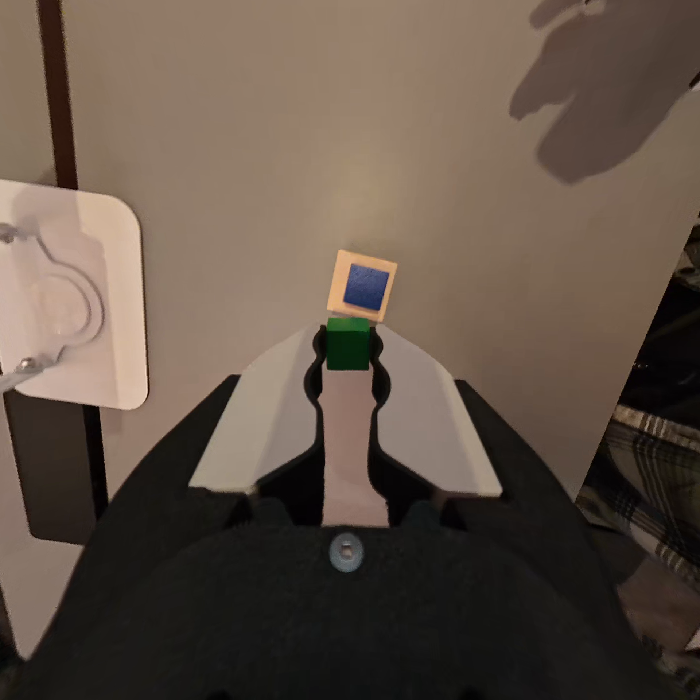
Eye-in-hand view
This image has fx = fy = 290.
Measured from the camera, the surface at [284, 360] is 10 cm away.
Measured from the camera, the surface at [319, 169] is 27 cm away.
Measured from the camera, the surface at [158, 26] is 25 cm away.
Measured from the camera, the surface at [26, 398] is 35 cm away.
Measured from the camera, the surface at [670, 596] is 136 cm away.
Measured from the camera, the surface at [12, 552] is 42 cm away.
